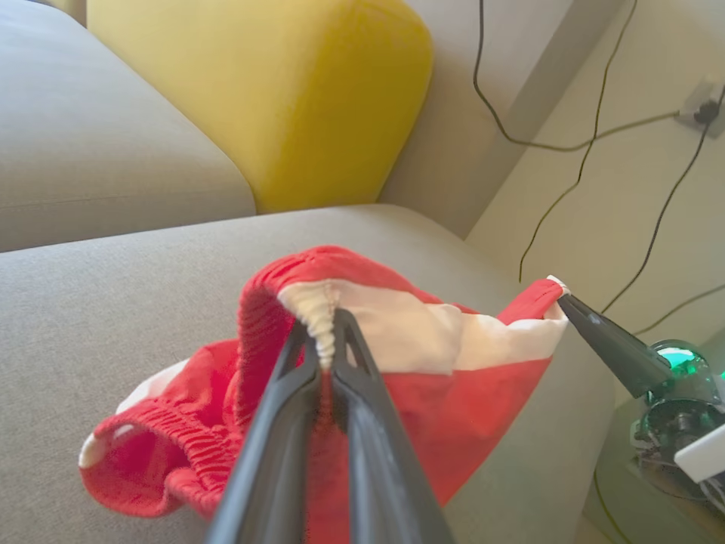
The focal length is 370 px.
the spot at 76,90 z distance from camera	61.6 cm
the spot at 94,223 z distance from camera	46.8 cm
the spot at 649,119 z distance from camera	77.6 cm
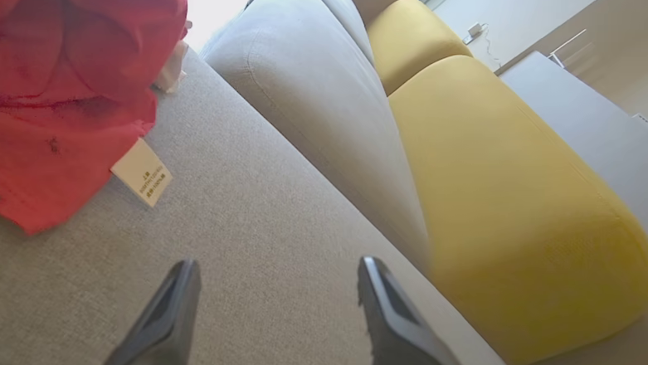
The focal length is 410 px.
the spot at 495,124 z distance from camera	117.1 cm
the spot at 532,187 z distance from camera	90.9 cm
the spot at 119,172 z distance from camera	21.2 cm
